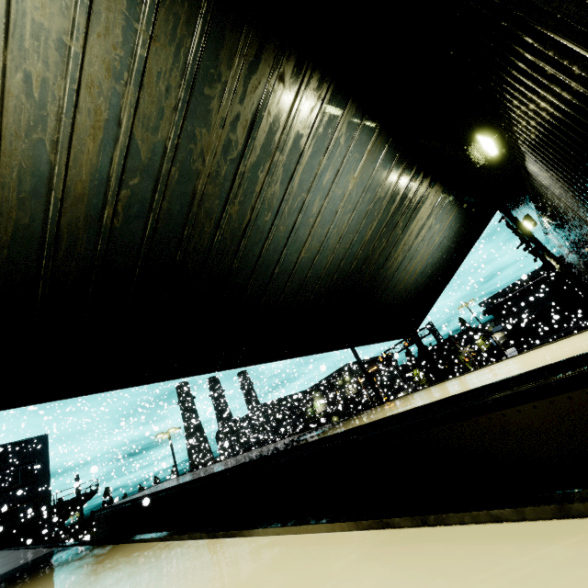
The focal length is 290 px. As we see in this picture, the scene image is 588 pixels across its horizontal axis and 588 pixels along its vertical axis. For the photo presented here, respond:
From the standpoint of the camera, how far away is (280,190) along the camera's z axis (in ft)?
15.4

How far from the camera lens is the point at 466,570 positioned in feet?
1.71

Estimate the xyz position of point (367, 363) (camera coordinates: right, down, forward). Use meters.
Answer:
(19.16, 18.20, 77.12)

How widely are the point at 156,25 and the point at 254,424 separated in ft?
258

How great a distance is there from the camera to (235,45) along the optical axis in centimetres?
327

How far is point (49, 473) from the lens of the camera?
29.2 m

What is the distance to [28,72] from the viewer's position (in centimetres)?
246

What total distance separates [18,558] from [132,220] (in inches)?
204

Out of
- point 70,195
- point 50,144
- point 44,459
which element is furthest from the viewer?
point 44,459

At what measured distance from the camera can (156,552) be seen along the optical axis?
1.49 metres

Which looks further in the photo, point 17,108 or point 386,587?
point 17,108

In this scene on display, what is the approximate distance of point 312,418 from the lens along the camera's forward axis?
77750 mm

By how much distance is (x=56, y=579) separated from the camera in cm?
181

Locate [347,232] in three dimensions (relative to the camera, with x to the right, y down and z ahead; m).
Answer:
(1.17, -1.33, 6.39)

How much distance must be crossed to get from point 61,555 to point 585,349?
5.12 meters

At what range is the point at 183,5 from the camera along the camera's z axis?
2.84m

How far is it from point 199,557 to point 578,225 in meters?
5.61

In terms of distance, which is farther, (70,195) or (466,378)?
(466,378)

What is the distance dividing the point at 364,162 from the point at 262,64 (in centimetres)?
263

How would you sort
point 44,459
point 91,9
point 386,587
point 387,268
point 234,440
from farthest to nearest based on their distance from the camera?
point 234,440 → point 44,459 → point 387,268 → point 91,9 → point 386,587

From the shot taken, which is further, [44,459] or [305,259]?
[44,459]

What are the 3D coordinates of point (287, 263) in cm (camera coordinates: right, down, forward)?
(-13, -60, 570)

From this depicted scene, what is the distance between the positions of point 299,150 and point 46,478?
39970mm
